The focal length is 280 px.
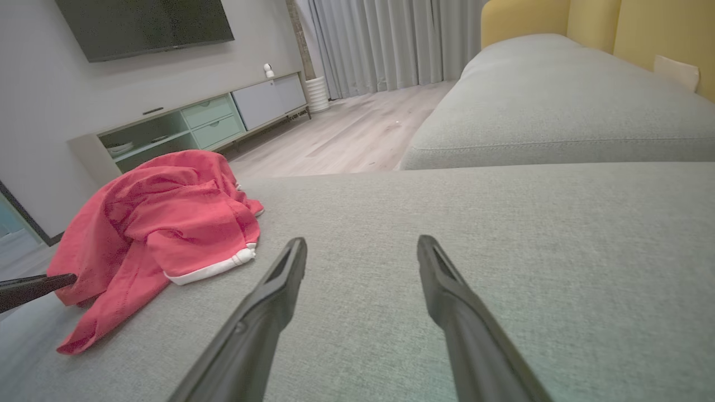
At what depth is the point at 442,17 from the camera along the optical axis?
2959mm

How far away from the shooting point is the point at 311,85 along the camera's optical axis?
3106 millimetres

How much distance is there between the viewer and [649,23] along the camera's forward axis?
753 mm

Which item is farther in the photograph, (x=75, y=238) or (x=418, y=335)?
(x=75, y=238)

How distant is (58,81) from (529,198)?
2.452 metres

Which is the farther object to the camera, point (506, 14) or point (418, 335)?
point (506, 14)

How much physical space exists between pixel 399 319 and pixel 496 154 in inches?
17.37

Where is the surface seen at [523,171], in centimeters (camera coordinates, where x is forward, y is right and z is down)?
(30.8, 18.6, -5.9)

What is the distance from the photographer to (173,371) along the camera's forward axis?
0.184 m

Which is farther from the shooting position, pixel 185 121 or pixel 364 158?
pixel 185 121

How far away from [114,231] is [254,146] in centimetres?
248.2

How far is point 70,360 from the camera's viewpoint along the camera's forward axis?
22.1 centimetres

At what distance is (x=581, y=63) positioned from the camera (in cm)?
76.9

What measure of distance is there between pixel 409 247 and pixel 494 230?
67 mm

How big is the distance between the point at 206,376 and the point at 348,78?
4.180 metres

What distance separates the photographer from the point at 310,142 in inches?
86.47

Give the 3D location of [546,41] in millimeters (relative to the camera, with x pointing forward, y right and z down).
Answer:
(1504, 1058, -1026)

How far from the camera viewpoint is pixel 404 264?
0.208 metres

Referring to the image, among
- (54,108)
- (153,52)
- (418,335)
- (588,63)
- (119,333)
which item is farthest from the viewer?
(153,52)

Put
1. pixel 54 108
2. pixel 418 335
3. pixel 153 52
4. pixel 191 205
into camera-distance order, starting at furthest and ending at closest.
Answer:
pixel 153 52 → pixel 54 108 → pixel 191 205 → pixel 418 335

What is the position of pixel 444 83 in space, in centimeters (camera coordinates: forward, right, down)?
(311.7, 98.7, -159.6)

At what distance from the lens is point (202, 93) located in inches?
92.06

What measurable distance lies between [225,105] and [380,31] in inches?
86.63
